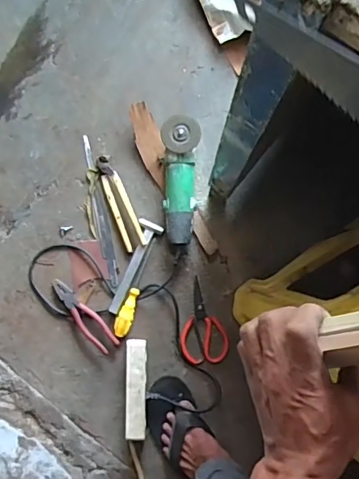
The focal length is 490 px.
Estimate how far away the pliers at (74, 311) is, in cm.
109.0
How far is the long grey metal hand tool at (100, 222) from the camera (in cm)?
110.5
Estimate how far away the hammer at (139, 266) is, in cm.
108.3
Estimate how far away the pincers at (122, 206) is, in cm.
109.6
